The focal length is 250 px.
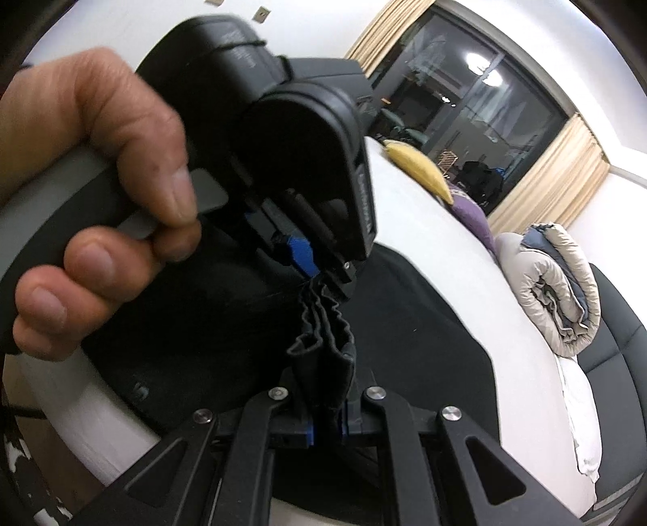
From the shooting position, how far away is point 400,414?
7.0 cm

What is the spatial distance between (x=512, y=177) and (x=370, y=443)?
2.80m

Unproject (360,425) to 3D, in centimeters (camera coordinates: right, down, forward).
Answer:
(1.3, 4.8, 7.1)

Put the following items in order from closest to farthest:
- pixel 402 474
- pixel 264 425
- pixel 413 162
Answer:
pixel 402 474
pixel 264 425
pixel 413 162

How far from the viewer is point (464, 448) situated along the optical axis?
0.168ft

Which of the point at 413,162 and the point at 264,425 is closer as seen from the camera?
the point at 264,425

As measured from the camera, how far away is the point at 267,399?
7.9cm

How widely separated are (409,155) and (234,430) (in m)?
1.28

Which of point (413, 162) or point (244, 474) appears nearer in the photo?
point (244, 474)

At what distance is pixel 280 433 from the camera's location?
68 mm

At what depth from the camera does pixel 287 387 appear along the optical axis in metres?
0.09

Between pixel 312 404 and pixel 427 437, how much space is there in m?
0.04

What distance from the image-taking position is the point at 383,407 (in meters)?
0.07

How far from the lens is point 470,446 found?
0.180ft

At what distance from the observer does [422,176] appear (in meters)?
1.10

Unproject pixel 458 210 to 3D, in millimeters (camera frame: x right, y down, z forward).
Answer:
(727, -372, 1156)

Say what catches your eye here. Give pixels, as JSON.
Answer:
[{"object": "pants", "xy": [404, 324]}, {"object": "bed", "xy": [505, 364]}, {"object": "dark window", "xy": [465, 101]}]

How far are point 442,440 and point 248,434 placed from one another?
5.9 cm
